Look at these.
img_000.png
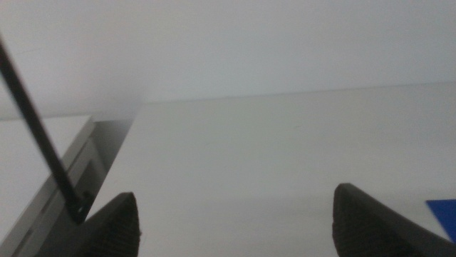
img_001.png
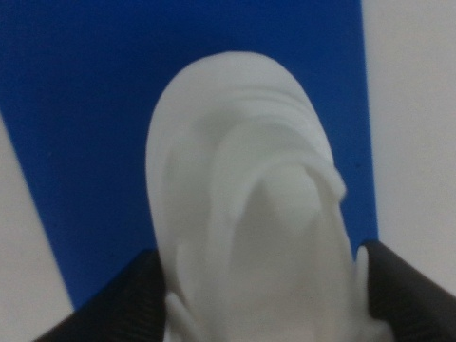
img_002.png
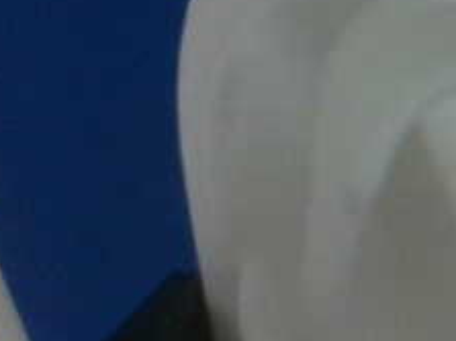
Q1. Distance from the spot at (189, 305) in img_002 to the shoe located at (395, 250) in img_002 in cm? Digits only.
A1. 3.2

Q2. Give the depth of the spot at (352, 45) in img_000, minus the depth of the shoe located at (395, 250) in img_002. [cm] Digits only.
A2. 46.5

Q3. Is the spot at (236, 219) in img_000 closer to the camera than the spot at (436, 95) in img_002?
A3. no

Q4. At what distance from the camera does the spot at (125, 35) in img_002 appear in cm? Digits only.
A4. 15.9

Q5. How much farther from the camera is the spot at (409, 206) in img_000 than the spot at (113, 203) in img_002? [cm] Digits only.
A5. 20.8

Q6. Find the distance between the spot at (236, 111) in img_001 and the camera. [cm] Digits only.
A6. 12.6

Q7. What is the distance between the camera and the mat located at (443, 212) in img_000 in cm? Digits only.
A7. 36.5

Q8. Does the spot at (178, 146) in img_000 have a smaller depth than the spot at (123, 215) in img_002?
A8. no

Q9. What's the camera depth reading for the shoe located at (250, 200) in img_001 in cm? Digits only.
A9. 12.4

